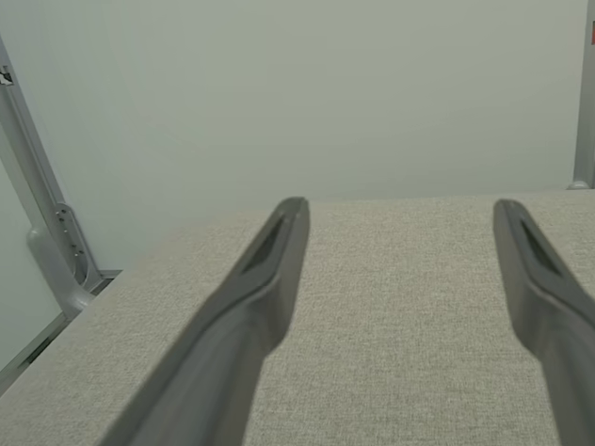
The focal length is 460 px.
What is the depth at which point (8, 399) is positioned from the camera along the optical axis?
0.372 metres

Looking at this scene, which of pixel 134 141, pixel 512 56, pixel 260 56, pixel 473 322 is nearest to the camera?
pixel 473 322

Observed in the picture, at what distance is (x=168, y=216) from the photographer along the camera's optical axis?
3.160 feet

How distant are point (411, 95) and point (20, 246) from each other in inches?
27.75

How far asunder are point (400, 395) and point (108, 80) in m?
0.777

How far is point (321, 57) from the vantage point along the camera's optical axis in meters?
0.736

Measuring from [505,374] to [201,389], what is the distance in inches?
9.51

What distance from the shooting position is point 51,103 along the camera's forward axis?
0.900m

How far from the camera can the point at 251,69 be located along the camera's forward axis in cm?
77.6

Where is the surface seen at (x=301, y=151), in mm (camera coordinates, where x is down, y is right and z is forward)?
(-125, 10, 825)

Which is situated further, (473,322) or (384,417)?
(473,322)

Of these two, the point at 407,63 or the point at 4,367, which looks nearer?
the point at 407,63

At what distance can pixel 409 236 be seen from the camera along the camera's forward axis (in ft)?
1.354

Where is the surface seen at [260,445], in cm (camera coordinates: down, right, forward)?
(12.1, -1.9, 26.5)

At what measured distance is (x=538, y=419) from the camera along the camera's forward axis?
23.1cm

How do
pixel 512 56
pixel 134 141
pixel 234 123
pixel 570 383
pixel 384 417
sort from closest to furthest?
pixel 570 383 → pixel 384 417 → pixel 512 56 → pixel 234 123 → pixel 134 141

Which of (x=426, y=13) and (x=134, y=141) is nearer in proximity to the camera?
(x=426, y=13)

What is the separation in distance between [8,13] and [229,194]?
1.536 ft

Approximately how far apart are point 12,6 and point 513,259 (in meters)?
0.965

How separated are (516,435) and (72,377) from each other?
0.980 feet

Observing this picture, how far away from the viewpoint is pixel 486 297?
317 mm

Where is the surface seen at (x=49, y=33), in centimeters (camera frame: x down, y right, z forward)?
(-31.9, -41.1, 83.1)

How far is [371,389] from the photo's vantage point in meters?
0.276
